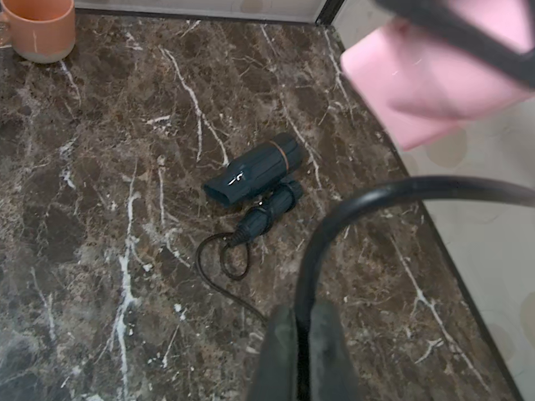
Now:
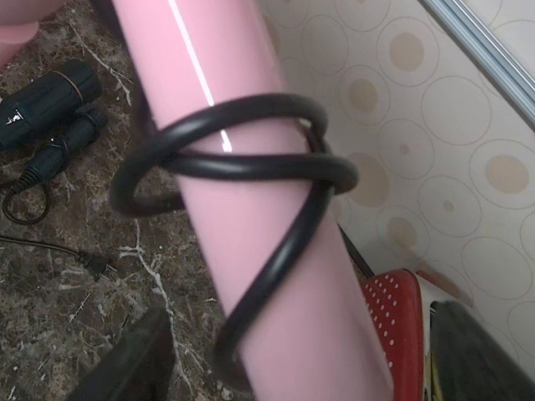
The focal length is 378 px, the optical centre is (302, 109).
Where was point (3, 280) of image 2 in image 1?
[207, 326]
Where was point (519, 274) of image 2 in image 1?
out of view
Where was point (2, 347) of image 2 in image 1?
[199, 393]
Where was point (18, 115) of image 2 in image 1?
[241, 175]
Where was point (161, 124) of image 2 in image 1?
moved
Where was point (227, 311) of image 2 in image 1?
moved
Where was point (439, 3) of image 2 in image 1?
out of view
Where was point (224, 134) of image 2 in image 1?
moved
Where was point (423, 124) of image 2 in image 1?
out of view
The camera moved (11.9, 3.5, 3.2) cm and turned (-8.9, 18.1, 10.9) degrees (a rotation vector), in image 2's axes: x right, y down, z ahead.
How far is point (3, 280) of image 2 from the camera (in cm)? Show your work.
Match in image 1: (207, 326)
Lens distortion: small, but non-square pixels can throw off triangulation
Depth ≈ 44.1 cm
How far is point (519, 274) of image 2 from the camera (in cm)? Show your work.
Match in image 1: out of view, so can't triangulate
Depth ≈ 58.5 cm
